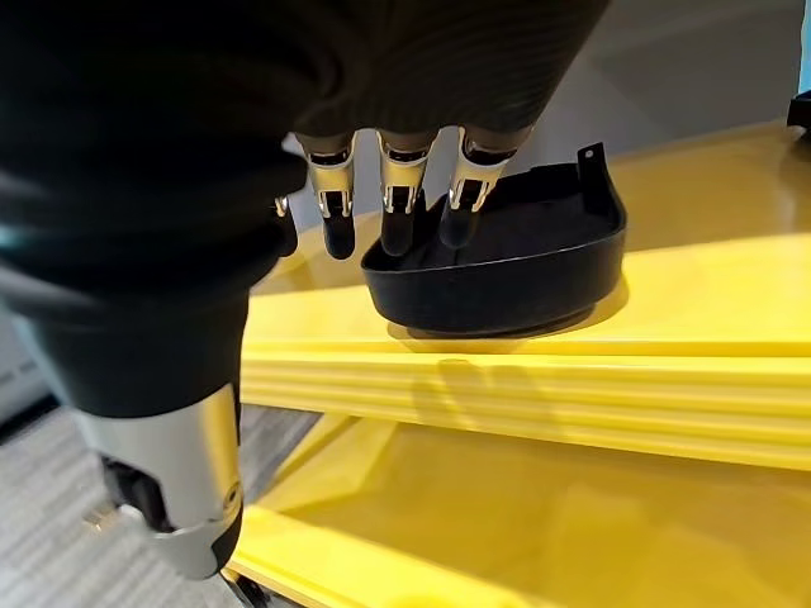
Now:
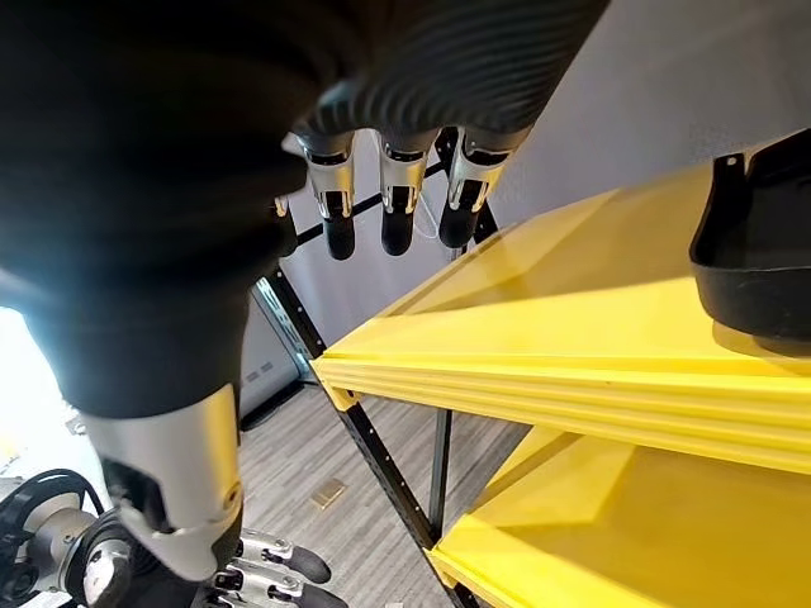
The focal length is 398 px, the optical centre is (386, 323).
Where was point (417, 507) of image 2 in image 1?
hidden
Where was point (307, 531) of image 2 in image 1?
[76, 555]
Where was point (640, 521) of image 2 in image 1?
[395, 485]
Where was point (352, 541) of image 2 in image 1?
[133, 558]
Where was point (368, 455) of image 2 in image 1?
hidden
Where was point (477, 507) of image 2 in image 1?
[263, 497]
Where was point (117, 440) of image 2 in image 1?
on the gripper
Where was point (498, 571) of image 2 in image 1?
[273, 554]
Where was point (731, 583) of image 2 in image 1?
[451, 525]
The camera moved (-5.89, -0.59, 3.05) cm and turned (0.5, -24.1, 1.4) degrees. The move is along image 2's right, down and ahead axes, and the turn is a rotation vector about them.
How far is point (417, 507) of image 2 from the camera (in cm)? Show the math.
Match in image 1: hidden, so can't triangulate
Depth by eye ≈ 61.8 cm
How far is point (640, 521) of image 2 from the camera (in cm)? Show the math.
Match in image 1: (395, 485)
Lens distortion: small
Without the rotation = (395, 485) rotated by (-0.5, 24.1, -1.4) degrees = (580, 505)
Disparity in x = 580 − 640 = -60 px
Pixels from centre = 580 − 386 = 194 px
Depth = (focal length × move right − pixels from centre × move ahead) ÷ disparity = (398 × (-5.89) − 194 × 3.05) ÷ (-60) = (-2344.22 − 591.7) ÷ (-60) = -2935.92 ÷ (-60) = 48.9 cm
